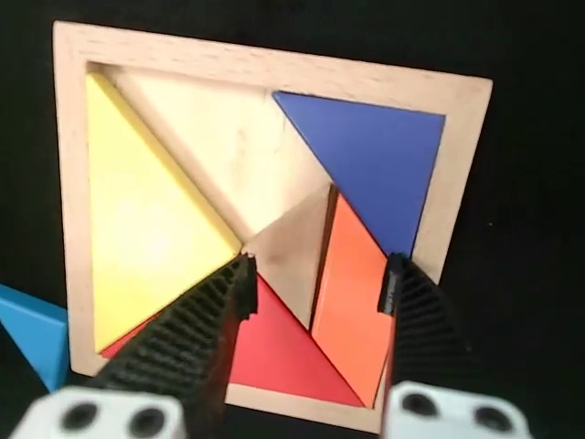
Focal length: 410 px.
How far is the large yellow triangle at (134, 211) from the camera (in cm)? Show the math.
Physical span ~ 4.1 cm
Endpoints: (91, 213), (213, 209)
Span in the image = sqrt((213 - 91)**2 + (213 - 209)**2) = 122 px
Depth = focal length * physical span / span in the image = 410 * 4.1 / 122 = 13.8 cm
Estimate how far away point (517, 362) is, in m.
0.135
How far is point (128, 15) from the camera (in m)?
0.124
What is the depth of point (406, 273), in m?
0.116
